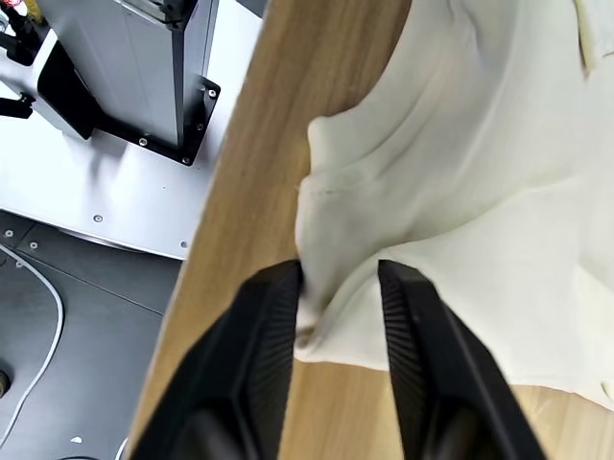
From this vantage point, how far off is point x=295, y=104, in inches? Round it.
Around 5 in.

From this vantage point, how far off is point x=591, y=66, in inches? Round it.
Around 7 in.

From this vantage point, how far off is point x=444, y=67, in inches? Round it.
Around 6 in.

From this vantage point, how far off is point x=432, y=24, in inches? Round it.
Around 6 in.

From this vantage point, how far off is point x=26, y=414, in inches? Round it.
Around 26 in.

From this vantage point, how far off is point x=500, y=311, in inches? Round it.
Around 6 in.

